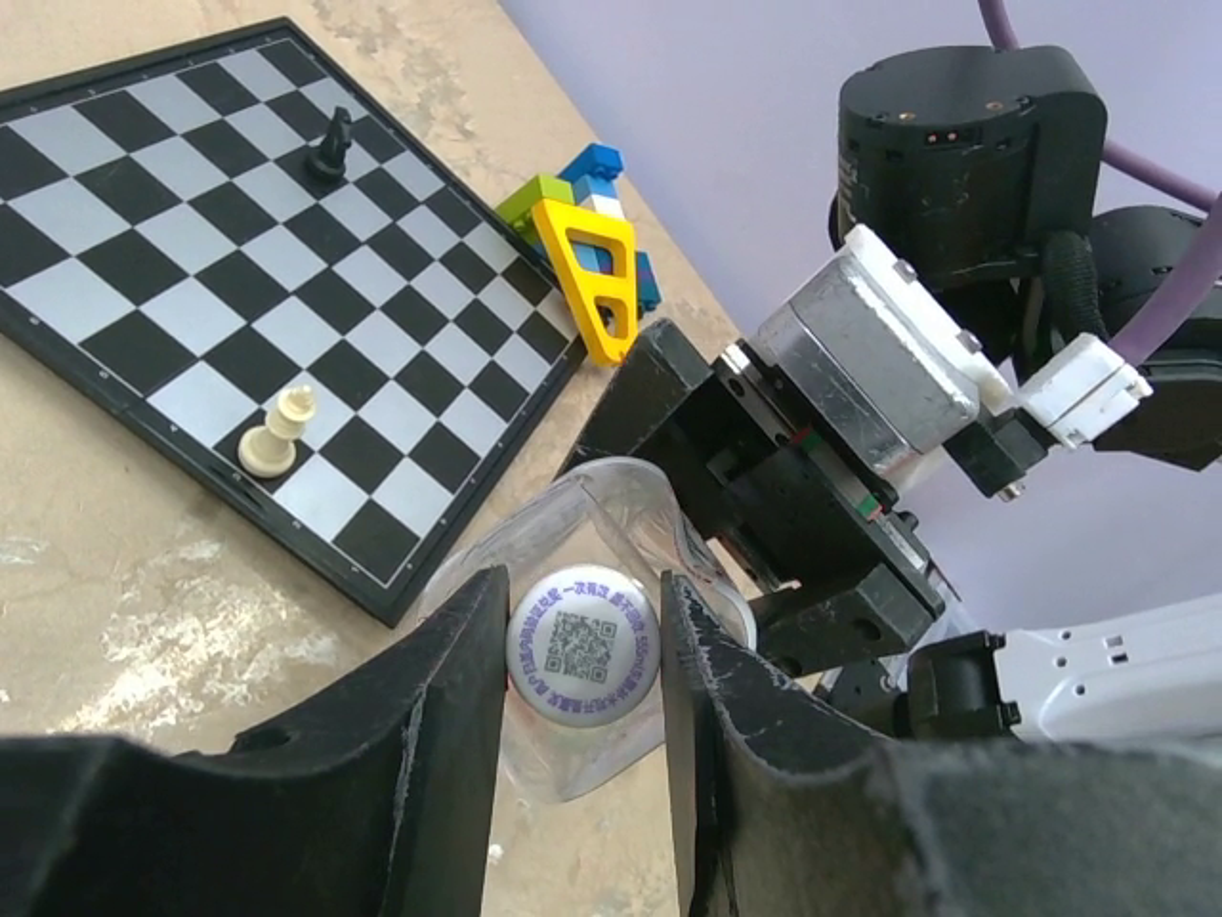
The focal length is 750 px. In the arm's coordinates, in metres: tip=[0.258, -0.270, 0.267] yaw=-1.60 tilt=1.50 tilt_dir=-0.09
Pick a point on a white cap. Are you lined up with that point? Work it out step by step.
White cap: pixel (583, 648)
Spot straight below the gripper: (582, 587)
Offset right in the picture ≈ -0.003 m
Offset up in the picture ≈ -0.015 m
Picture right, in the arm's axes = (cos(yaw), sin(yaw)) = (cos(-1.60), sin(-1.60)) = (-0.029, -1.000)
Picture up, in the arm's axes = (-sin(yaw), cos(yaw)) = (1.000, -0.029)
Move = offset right · picture right + offset up · picture up = -0.003 · (-0.029, -1.000) + (-0.015) · (1.000, -0.029) = (-0.015, 0.003) m
Target = tip + move = (0.258, -0.270) + (-0.015, 0.003) = (0.243, -0.267) m
Length of the move = √((-0.015)² + 0.003²) = 0.015 m
Lined up (within 0.02 m)? 0.015 < 0.02, so yes
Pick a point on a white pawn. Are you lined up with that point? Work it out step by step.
White pawn: pixel (270, 447)
Spot straight below the gripper: (582, 587)
Offset right in the picture ≈ -0.043 m
Offset up in the picture ≈ 0.148 m
Picture right, in the arm's axes = (cos(yaw), sin(yaw)) = (cos(-1.60), sin(-1.60)) = (-0.029, -1.000)
Picture up, in the arm's axes = (-sin(yaw), cos(yaw)) = (1.000, -0.029)
Move = offset right · picture right + offset up · picture up = -0.043 · (-0.029, -1.000) + 0.148 · (1.000, -0.029) = (0.149, 0.039) m
Target = tip + move = (0.258, -0.270) + (0.149, 0.039) = (0.407, -0.231) m
Length of the move = √(0.149² + 0.039²) = 0.154 m
Lined up (within 0.02 m)? 0.154 ≥ 0.02, so no
